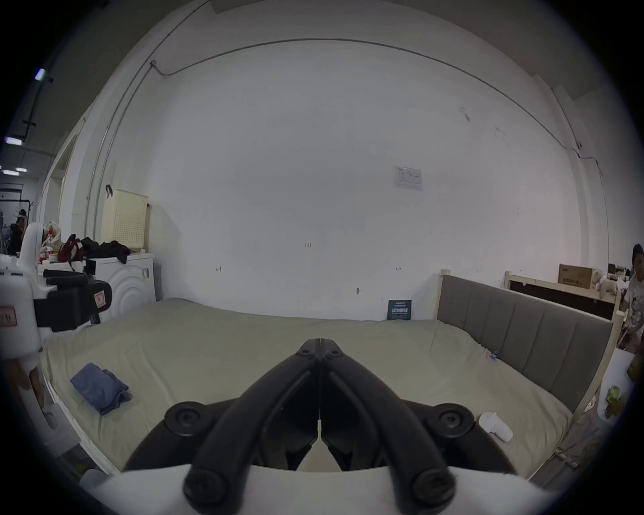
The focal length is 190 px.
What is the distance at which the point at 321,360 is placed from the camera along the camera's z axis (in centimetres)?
8.5

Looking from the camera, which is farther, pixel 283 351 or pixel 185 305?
pixel 185 305

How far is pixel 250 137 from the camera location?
117.0cm

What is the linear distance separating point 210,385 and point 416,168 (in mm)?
1629

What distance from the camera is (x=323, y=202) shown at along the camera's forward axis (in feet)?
3.905

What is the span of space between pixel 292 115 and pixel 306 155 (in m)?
0.382

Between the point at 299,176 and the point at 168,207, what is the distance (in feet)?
3.723

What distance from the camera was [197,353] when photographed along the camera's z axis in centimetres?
59.4

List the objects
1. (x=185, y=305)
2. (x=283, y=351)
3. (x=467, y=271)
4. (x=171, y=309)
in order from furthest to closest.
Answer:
(x=467, y=271)
(x=185, y=305)
(x=171, y=309)
(x=283, y=351)

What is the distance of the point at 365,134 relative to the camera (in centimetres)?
115.7

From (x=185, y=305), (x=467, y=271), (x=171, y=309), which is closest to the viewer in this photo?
(x=171, y=309)

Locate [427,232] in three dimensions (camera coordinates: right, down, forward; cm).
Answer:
(73.1, -17.6, 118.6)

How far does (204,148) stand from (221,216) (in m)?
0.644

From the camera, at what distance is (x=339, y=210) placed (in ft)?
3.908

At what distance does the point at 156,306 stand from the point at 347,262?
134.2 cm

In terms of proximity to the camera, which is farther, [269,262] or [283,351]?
[269,262]

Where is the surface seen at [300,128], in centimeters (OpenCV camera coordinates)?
(-15.5, -92.8, 116.1)

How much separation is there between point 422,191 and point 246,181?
123.2cm

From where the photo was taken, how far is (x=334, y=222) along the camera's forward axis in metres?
1.195

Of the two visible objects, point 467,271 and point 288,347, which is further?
point 467,271

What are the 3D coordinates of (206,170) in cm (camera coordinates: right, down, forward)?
(-88.8, -66.8, 119.0)

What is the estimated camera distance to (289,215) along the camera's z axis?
119.8cm

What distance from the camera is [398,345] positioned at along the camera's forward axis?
79.0 cm
